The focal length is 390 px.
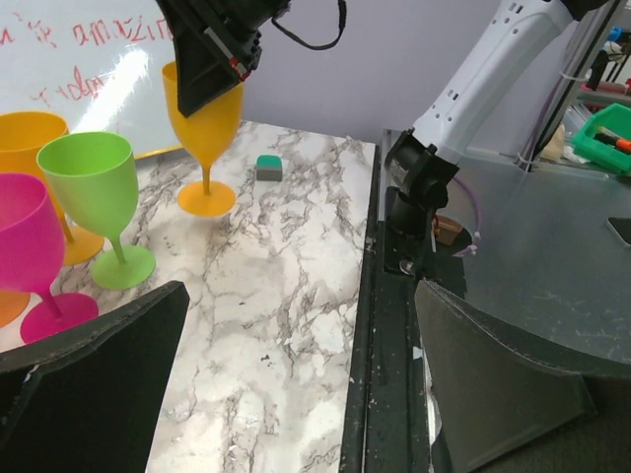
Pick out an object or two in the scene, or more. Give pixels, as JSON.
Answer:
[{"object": "yellow glass", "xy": [203, 114]}]

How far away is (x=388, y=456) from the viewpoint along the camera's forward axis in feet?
1.19

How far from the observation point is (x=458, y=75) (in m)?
0.47

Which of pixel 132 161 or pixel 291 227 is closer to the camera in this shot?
pixel 132 161

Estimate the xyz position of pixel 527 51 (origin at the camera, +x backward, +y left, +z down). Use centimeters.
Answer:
(-42.4, -23.2, -21.0)

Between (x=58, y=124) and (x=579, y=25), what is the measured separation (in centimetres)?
78.4

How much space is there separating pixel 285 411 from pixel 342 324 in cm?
12.4

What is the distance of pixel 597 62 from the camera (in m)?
1.12

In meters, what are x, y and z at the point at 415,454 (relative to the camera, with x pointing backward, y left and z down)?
(-0.365, -0.092, 0.203)

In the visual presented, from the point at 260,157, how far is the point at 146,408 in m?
0.60

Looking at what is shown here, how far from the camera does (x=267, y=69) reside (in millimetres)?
772

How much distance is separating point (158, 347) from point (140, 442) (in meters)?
0.03

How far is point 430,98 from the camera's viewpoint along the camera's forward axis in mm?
768

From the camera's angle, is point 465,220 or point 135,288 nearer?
point 135,288

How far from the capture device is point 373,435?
0.38 metres

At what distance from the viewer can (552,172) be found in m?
0.79

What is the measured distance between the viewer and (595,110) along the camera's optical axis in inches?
42.28

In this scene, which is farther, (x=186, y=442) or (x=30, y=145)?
(x=30, y=145)
